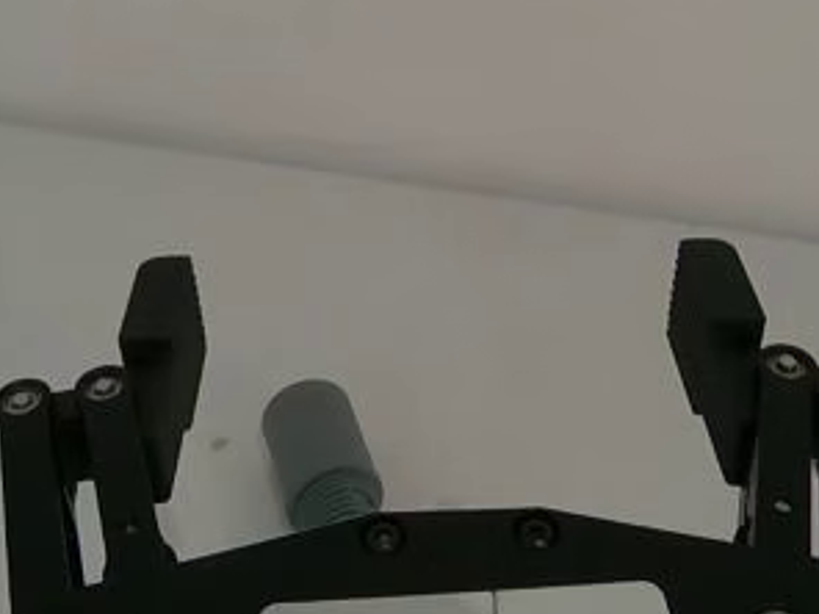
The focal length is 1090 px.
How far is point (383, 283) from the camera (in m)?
0.408
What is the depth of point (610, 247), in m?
0.432
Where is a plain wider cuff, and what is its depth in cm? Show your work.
Location: (319, 449)
Edge pixels: (272, 465), (363, 439)
Size in pixels = √((363 - 272)² + (465 - 439)²) = 95 px
True size ≈ 2.5 cm
Depth = focal length × true size / size in pixels = 1090 × 2.5 / 95 = 28.7 cm
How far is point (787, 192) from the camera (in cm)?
43.2
